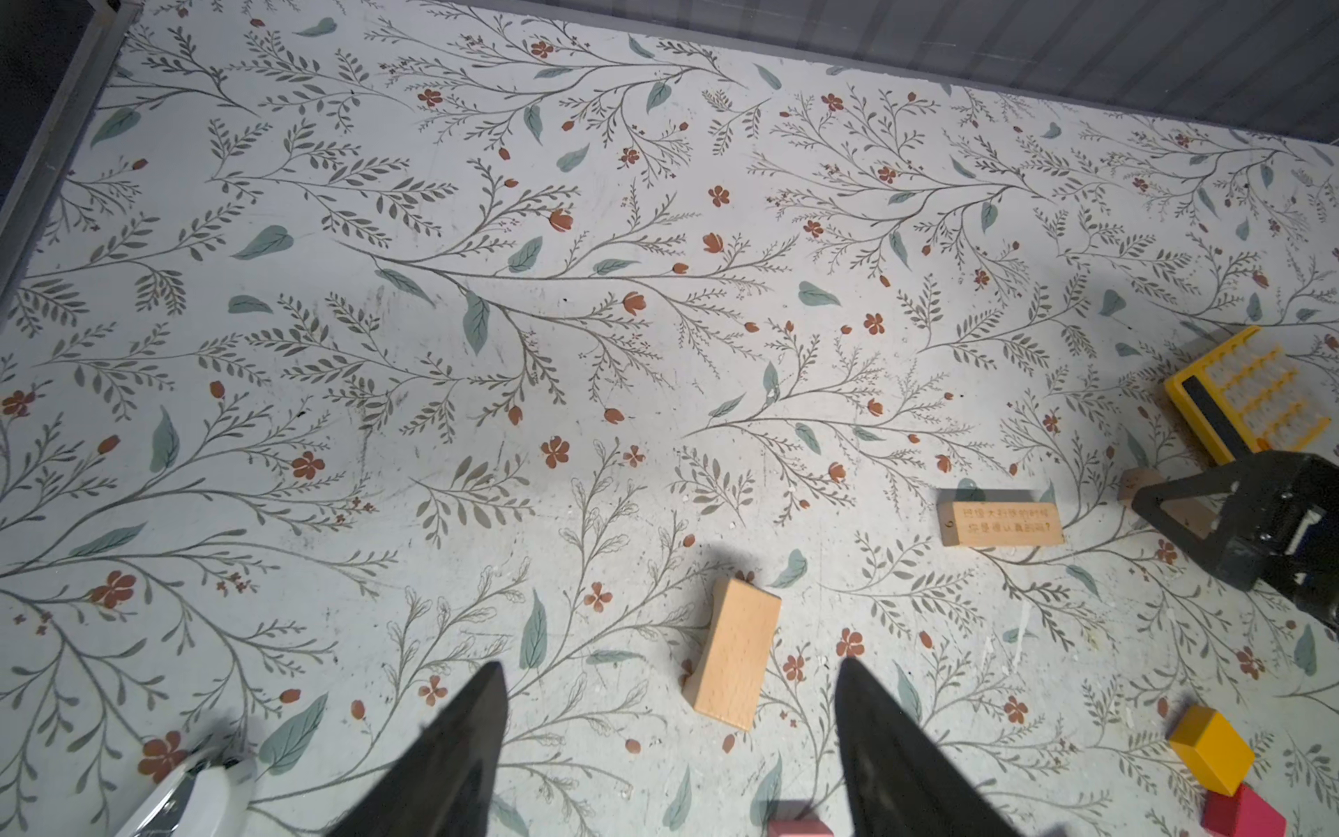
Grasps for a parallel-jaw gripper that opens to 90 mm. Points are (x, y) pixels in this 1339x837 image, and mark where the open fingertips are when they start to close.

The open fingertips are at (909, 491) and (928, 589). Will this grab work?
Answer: No

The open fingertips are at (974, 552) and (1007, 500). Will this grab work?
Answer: No

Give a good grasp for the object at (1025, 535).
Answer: [[986, 489], [1001, 565]]

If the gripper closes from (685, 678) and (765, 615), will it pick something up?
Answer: No

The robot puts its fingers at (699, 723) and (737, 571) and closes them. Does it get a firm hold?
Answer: Yes

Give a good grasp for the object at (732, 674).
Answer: [[680, 628], [772, 664]]

